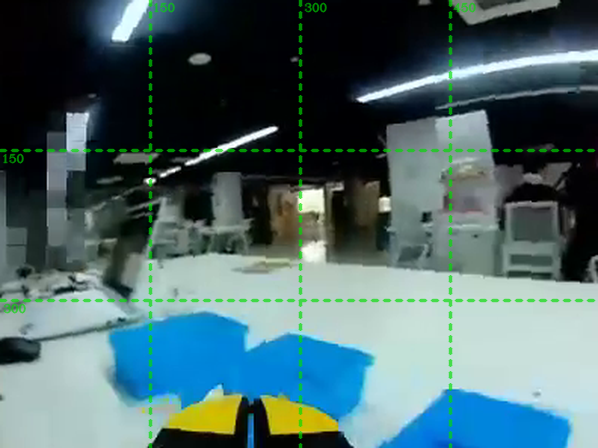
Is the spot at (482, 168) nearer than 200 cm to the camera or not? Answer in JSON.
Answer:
{"estimate": false}
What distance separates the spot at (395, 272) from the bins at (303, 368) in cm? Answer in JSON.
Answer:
{"estimate_cm": 68.7}
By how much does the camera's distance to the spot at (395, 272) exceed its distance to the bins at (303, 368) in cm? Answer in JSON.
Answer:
{"estimate_cm": 62.1}
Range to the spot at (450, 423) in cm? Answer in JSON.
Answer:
{"estimate_cm": 18.4}
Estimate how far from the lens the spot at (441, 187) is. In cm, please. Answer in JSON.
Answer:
{"estimate_cm": 378.4}
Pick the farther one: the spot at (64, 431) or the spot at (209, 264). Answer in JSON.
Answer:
{"estimate": "spot at (209, 264)"}
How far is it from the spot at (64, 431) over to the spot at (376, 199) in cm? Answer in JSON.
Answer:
{"estimate_cm": 454.9}
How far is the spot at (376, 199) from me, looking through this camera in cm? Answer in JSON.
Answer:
{"estimate_cm": 450.4}
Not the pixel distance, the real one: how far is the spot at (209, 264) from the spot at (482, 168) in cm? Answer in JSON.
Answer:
{"estimate_cm": 342.6}
